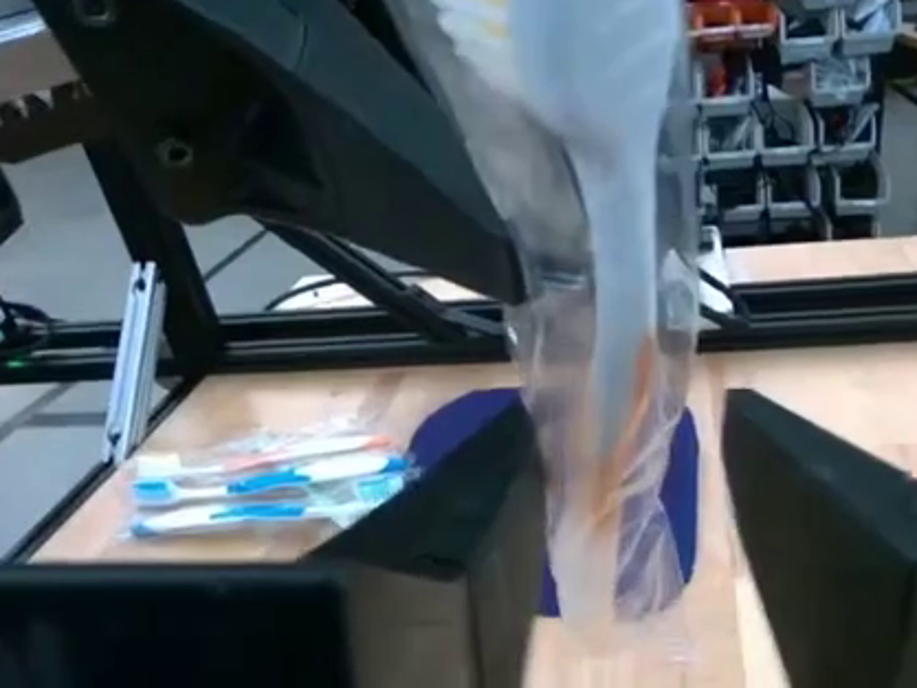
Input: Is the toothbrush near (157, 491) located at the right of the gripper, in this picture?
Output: Nope.
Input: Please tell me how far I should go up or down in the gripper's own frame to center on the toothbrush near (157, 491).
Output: Down by 218 mm.
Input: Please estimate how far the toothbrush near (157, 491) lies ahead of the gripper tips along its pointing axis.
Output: Approx. 282 mm.
